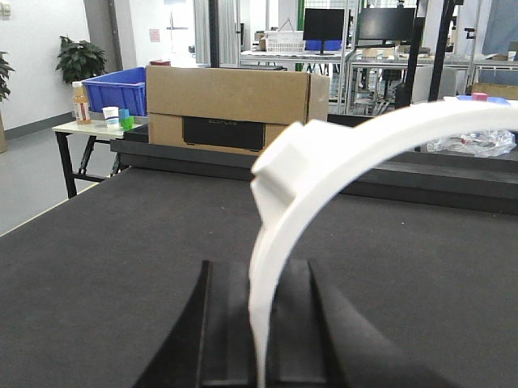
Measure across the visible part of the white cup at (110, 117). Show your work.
True size ~ 9.1 cm
Opposite edges: (110, 106), (111, 128)
Apparent size = sqrt((111 - 110)**2 + (128 - 106)**2) = 22 px
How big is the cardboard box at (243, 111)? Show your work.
True size ~ 49.7 cm
Opposite edges: (148, 108), (326, 114)
Apparent size = sqrt((326 - 148)**2 + (114 - 108)**2) = 178 px
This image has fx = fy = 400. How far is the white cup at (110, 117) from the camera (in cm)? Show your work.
Depth = focal length * true size / apparent size = 400 * 9.1 / 22 = 165.5 cm
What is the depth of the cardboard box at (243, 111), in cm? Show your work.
Depth = focal length * true size / apparent size = 400 * 49.7 / 178 = 111.7 cm
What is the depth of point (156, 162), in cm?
113.0
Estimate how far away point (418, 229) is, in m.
0.811
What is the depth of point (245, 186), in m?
1.020
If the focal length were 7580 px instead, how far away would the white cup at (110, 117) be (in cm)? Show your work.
Depth = focal length * true size / apparent size = 7580 * 9.1 / 22 = 3135.4 cm
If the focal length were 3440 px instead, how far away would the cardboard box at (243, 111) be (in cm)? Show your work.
Depth = focal length * true size / apparent size = 3440 * 49.7 / 178 = 960.5 cm
